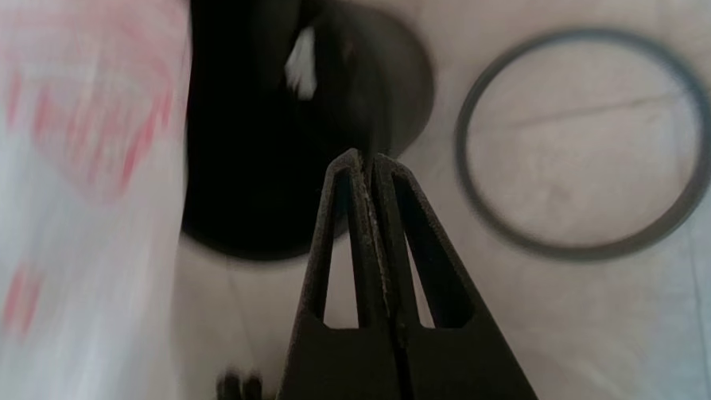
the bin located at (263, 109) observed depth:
640 millimetres.
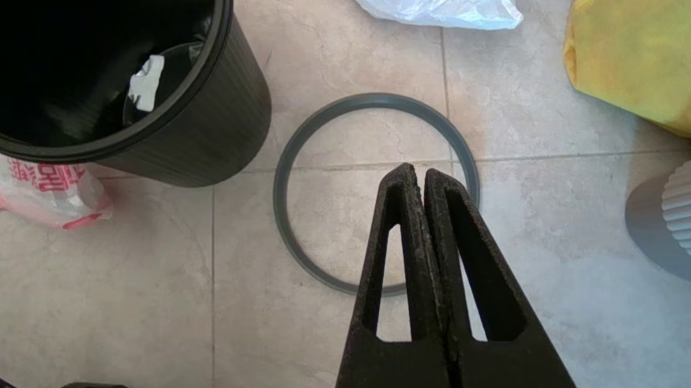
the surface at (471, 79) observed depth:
642 millimetres.
